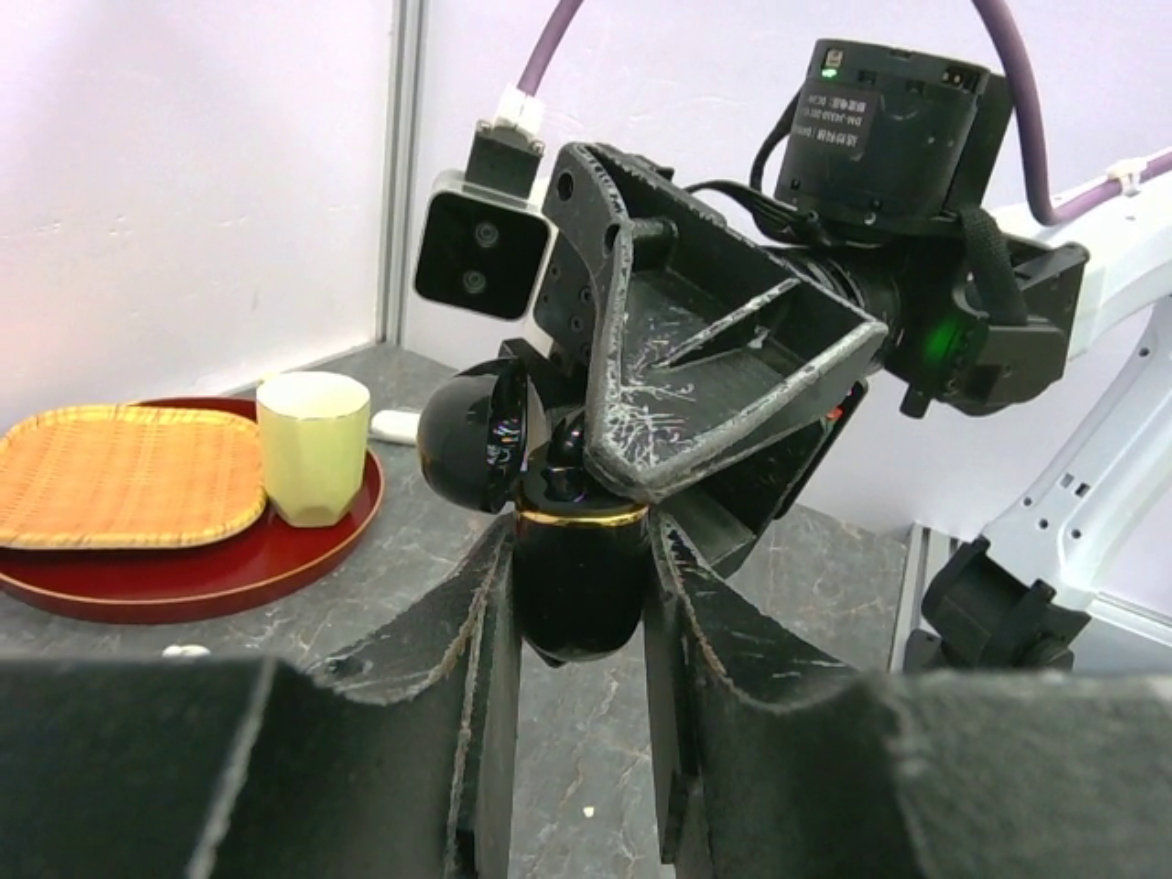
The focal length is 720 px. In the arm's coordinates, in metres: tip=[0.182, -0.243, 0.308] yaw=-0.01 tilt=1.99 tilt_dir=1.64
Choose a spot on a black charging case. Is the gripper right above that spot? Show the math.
Black charging case: pixel (579, 590)
Spot straight below the gripper: (588, 532)
Gap right in the picture ≈ -0.002 m
Gap up in the picture ≈ -0.029 m
Picture right, in the arm's axes = (cos(yaw), sin(yaw)) = (cos(-0.01), sin(-0.01)) = (1.000, -0.010)
Picture up, in the arm's axes = (-sin(yaw), cos(yaw)) = (0.010, 1.000)
Move = gap right × picture right + gap up × picture up = -0.002 × (1.000, -0.010) + (-0.029) × (0.010, 1.000) = (-0.002, -0.029) m
Target = tip + move = (0.182, -0.243) + (-0.002, -0.029) = (0.180, -0.272) m
Length of the move = √((-0.002)² + (-0.029)²) = 0.029 m
Lined up (within 0.02 m)? 0.029 ≥ 0.02, so no
